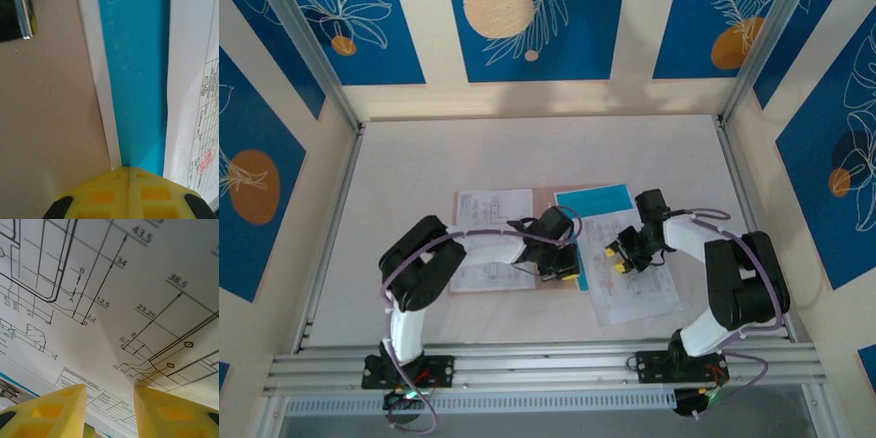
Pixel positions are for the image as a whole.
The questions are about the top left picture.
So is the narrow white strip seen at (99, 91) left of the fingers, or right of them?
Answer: Left.
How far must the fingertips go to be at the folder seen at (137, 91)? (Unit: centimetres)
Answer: 4.6 cm.
